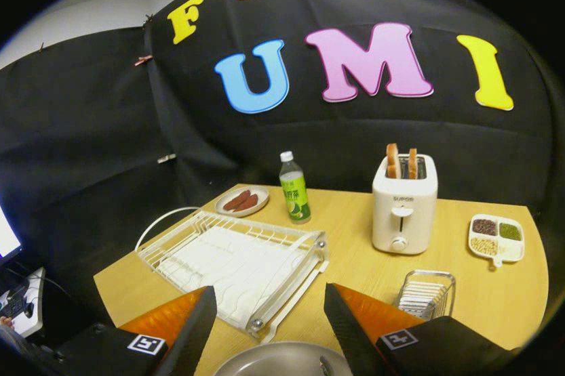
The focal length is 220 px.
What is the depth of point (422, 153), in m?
0.548
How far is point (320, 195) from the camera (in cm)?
72.1
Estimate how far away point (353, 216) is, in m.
0.558
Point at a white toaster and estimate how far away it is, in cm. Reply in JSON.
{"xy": [405, 197], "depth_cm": 32.3}
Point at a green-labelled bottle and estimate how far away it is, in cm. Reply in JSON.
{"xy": [290, 170], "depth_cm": 51.5}
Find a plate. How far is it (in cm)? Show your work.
Position in the image: (260, 190)
Endpoints: (215, 208), (268, 195)
Apparent size = √((268 - 215)² + (208 - 195)²) = 55 px
Physical size ≈ 18.6 cm
Distance from the camera = focal length · physical size / apparent size = 220 · 18.6 / 55 = 74.4 cm
